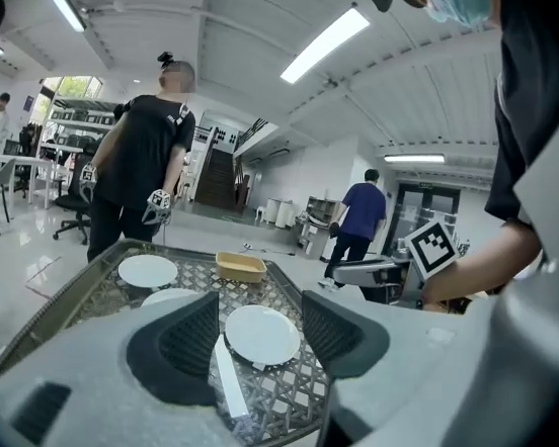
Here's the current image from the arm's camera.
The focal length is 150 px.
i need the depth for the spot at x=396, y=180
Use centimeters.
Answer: Approx. 414.4 cm
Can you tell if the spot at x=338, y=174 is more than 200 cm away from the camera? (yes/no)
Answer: Yes
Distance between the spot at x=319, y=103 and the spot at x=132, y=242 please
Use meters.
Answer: Approx. 2.930 m
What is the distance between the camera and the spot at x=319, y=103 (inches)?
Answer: Approx. 83.1 in
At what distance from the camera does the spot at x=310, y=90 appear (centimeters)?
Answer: Approx. 201.8 cm
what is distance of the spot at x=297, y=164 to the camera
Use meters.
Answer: Approx. 4.513 m
